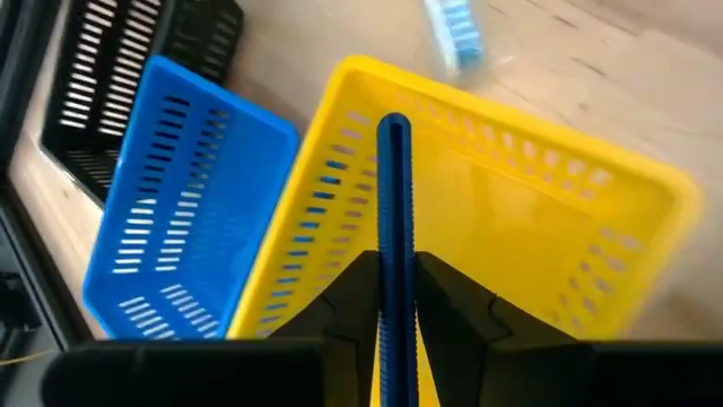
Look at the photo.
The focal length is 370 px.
vertically in the picture, does the yellow bin at pixel 554,214 go down or up to reach the blue ribbed handle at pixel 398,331?
down

Compared to the yellow bin at pixel 554,214, is the blue ribbed handle more to the left or to the right in this photo?
left

Along the camera's depth axis, is the blue ribbed handle closer or farther than the yellow bin at pixel 554,214?
closer

